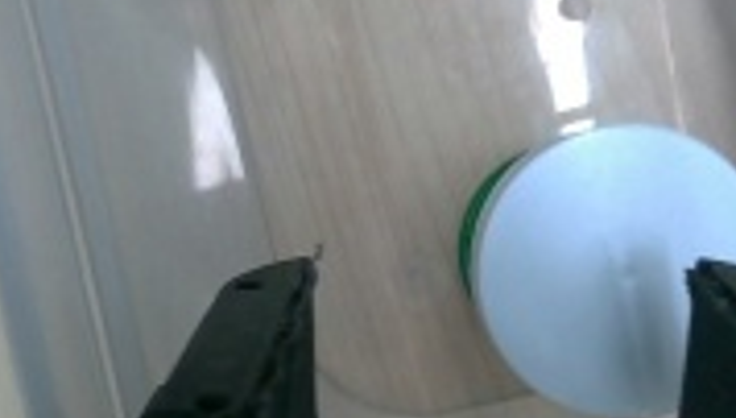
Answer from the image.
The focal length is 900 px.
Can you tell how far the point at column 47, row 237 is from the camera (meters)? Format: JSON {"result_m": 0.18}
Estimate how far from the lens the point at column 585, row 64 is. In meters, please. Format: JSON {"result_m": 0.17}
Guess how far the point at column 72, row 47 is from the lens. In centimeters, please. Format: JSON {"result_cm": 18}
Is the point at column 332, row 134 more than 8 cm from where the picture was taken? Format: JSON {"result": true}
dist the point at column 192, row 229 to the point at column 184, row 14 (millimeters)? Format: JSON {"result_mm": 41}
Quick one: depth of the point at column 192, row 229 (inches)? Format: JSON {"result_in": 7}
